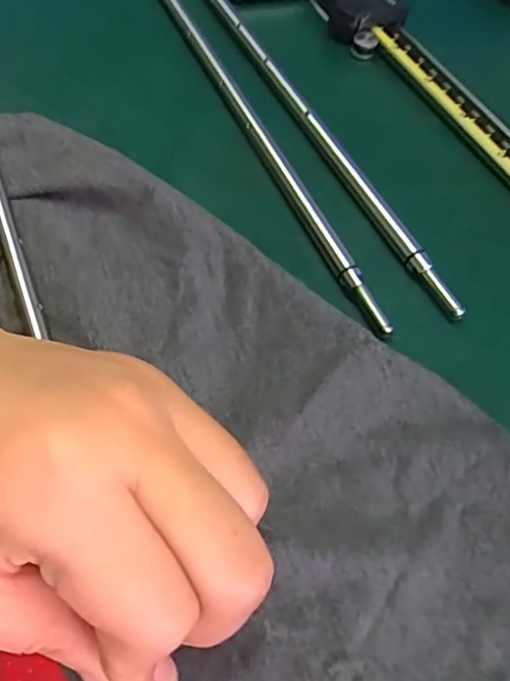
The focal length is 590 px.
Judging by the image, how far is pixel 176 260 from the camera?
0.670 feet

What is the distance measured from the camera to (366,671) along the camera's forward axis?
15.3 cm

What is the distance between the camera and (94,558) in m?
0.109

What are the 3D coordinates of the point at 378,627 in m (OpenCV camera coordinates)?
(0.031, 0.074, 0.161)

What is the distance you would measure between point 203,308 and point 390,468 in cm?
7.7

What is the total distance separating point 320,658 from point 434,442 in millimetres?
69

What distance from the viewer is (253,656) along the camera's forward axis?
15.3cm

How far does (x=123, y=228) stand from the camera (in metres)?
0.214

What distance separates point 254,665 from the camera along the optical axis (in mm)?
152

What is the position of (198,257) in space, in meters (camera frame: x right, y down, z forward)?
(-0.021, -0.029, 0.206)

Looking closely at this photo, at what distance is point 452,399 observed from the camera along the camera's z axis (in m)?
0.191

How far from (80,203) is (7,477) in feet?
0.447

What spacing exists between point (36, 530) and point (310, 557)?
8.3cm

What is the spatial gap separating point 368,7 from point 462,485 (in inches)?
8.81

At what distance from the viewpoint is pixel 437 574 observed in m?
0.169

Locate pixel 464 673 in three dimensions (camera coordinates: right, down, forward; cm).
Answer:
(5.1, 8.3, 15.9)

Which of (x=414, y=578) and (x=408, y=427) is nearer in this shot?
(x=414, y=578)

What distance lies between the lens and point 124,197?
8.40 inches

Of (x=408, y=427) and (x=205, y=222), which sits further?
(x=205, y=222)

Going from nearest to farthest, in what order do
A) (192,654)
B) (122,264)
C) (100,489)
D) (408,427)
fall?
(100,489) → (192,654) → (408,427) → (122,264)

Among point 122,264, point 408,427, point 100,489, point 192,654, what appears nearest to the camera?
point 100,489

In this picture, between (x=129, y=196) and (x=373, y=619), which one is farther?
(x=129, y=196)

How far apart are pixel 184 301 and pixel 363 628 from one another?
109mm
